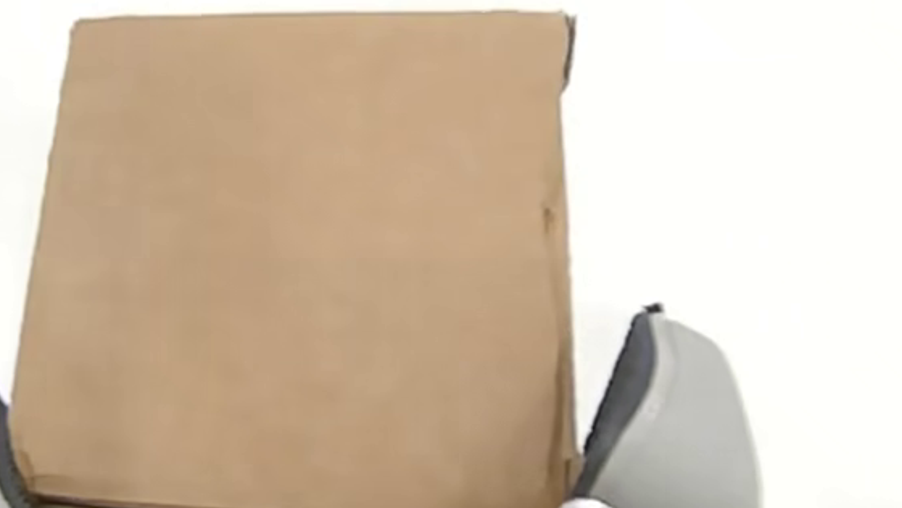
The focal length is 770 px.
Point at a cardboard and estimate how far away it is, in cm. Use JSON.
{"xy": [302, 283], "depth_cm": 11.1}
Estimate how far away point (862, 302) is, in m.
0.197
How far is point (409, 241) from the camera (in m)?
0.111
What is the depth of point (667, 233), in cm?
20.6
